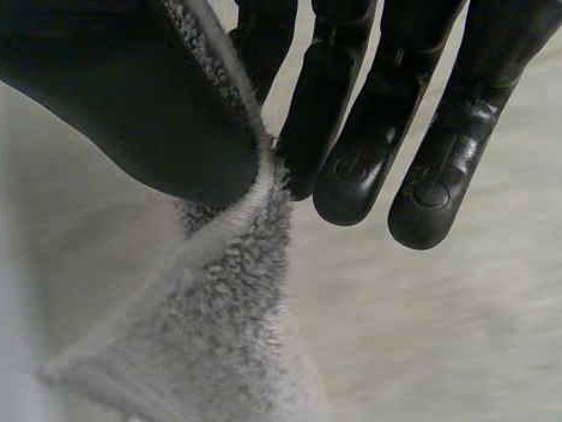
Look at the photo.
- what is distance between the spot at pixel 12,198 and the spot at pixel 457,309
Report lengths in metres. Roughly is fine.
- 0.60 m
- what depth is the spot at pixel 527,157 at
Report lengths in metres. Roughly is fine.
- 0.61 m
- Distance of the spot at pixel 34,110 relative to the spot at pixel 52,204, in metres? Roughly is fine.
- 0.14 m
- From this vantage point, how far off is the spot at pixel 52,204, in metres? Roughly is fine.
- 0.64 m
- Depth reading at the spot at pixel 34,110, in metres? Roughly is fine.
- 0.67 m
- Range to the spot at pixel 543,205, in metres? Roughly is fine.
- 0.60 m
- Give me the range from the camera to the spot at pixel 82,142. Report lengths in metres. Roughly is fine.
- 0.66 m
